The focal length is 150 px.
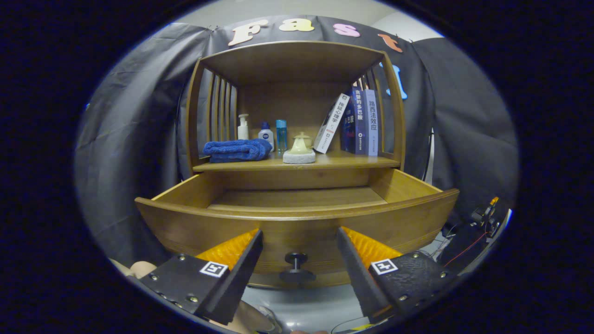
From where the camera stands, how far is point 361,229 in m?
0.14

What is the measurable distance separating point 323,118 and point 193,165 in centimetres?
55.8

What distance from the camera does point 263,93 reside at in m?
0.60

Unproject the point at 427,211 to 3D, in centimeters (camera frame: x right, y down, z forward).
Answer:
(17.3, 6.0, 14.6)

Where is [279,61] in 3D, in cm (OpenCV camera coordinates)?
(-7.3, -43.9, 37.5)

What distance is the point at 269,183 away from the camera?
472 mm

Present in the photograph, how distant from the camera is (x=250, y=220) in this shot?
0.448ft

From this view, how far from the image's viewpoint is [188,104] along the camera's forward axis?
27.0 cm

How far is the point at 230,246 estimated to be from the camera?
101 millimetres

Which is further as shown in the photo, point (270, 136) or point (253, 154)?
point (270, 136)

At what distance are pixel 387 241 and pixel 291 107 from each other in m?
0.66

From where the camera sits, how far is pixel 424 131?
69.6cm

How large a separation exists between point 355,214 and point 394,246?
0.332 feet

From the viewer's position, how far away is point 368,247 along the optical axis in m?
0.10

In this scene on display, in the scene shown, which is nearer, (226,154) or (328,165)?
(328,165)

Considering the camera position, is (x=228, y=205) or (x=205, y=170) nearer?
(x=205, y=170)
